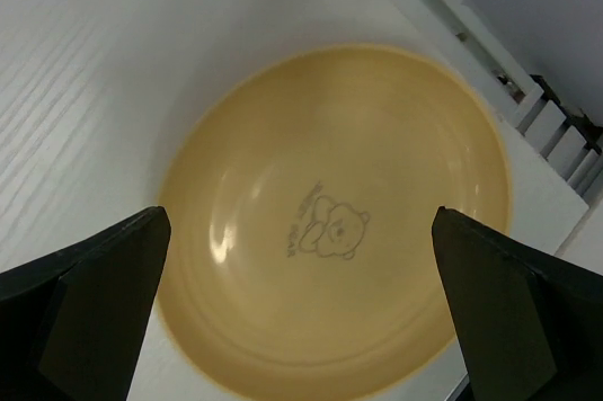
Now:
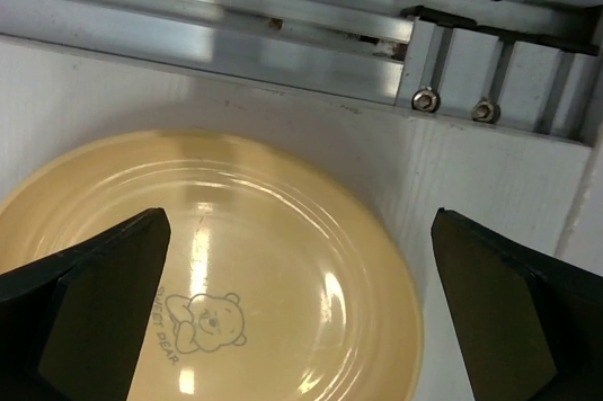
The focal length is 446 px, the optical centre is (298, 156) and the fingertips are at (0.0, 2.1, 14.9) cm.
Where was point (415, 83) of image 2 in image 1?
[518, 121]
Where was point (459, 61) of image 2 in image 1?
[542, 121]
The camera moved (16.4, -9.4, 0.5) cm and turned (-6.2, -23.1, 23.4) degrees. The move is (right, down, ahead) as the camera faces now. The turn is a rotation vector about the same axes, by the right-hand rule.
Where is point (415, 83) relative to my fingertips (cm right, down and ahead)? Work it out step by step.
Match in image 1: (518, 121)
Lens distortion: small
Without the rotation = (518, 121) rotated by (6.2, 23.1, -23.4) degrees = (760, -114)
Shift in x = 760 - 415 = 345 px
Pixels from centre = 760 - 298 = 462 px
Depth = (focal length · move right - pixels from centre · move ahead) / shift = (446 · 16.4 - 462 · 0.5) / 345 = (7314.4 - 231) / 345 = 7083.4 / 345 = 20.5 cm
Right of the camera = (x - centre x) · depth / focal length = (415 - 298) · 20.5 / 446 = 5.4 cm
Down from the camera = (y - centre y) · depth / focal length = (83 - 156) · 20.5 / 446 = -3.4 cm
From the fingertips = (right, down, depth) - fingertips = (5.4, -3.4, 20.5) - (0.0, 2.1, 14.9) = (5.4, -5.5, 5.6) cm
Between the fingers? no
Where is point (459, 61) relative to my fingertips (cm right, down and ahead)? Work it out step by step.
Match in image 1: (542, 121)
Lens distortion: small
Without the rotation = (542, 121) rotated by (6.2, 23.1, -23.4) degrees = (804, -135)
Shift in x = 804 - 459 = 345 px
Pixels from centre = 804 - 298 = 506 px
Depth = (focal length · move right - pixels from centre · move ahead) / shift = (446 · 16.4 - 506 · 0.5) / 345 = (7314.4 - 253) / 345 = 7061.4 / 345 = 20.5 cm
Right of the camera = (x - centre x) · depth / focal length = (459 - 298) · 20.5 / 446 = 7.4 cm
Down from the camera = (y - centre y) · depth / focal length = (61 - 156) · 20.5 / 446 = -4.4 cm
From the fingertips = (right, down, depth) - fingertips = (7.4, -4.4, 20.5) - (0.0, 2.1, 14.9) = (7.4, -6.5, 5.6) cm
Between the fingers? no
